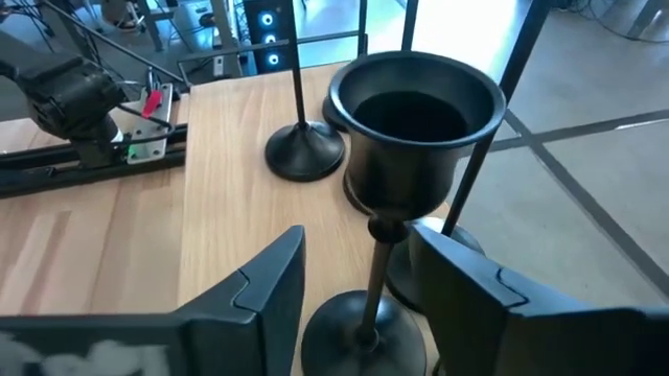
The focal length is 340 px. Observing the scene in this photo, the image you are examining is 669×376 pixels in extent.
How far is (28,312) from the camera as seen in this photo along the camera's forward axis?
0.357 metres

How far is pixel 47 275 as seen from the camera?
1.262ft

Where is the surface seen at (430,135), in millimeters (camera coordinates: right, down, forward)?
(29, -15, 103)

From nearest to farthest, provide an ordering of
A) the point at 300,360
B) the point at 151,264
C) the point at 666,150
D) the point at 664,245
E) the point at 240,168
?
the point at 300,360 < the point at 240,168 < the point at 151,264 < the point at 664,245 < the point at 666,150

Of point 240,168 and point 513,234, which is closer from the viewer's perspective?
point 240,168

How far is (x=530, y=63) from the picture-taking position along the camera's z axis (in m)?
2.147

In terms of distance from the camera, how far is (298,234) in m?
0.097

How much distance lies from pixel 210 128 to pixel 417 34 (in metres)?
2.448

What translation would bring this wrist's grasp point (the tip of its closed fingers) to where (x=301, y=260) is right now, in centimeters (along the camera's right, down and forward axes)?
(-1.9, 0.1, -1.8)

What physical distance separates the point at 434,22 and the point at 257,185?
2709 millimetres

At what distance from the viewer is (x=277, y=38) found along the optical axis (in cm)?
193.0

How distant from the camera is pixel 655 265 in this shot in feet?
4.092

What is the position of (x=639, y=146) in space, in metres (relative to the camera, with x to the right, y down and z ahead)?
(1.497, -0.192, 1.644)

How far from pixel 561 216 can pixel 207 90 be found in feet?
4.968

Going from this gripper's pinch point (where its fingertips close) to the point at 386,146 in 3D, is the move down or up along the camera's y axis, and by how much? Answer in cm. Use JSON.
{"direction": "up", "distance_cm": 2.8}

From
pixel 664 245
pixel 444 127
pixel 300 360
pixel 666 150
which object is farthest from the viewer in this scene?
pixel 666 150

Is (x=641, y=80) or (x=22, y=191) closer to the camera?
(x=22, y=191)

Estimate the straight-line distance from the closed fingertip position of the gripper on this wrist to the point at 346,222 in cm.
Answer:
13.6

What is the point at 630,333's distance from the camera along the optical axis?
0.126 ft

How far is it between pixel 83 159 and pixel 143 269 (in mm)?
186

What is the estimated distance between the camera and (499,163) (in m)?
1.600

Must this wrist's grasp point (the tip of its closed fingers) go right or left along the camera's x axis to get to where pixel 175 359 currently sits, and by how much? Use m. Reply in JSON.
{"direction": "left", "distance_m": 0.026}

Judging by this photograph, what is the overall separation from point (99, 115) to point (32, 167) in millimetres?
165

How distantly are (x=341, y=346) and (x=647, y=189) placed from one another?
1893 mm

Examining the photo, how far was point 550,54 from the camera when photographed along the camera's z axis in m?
2.201

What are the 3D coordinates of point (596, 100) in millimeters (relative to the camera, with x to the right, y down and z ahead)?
(1473, -478, 1881)
